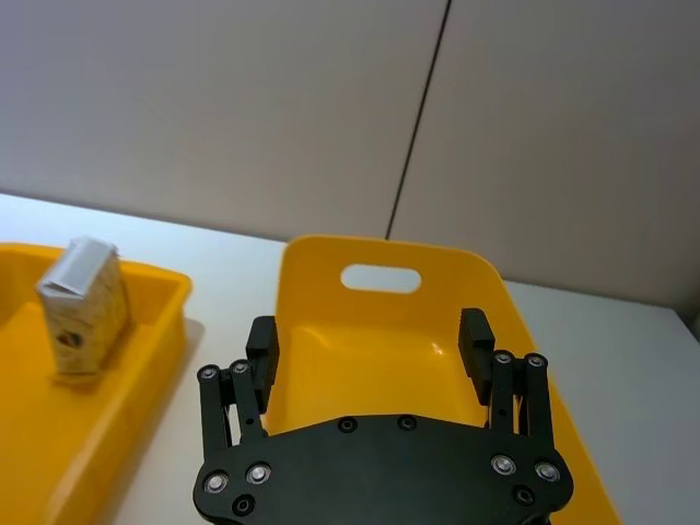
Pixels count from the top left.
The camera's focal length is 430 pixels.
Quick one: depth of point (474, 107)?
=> 461 mm
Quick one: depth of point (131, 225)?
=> 525 mm
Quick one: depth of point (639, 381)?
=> 518 mm
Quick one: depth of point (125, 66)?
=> 440 mm
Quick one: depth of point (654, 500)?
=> 401 mm
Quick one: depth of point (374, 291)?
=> 435 mm
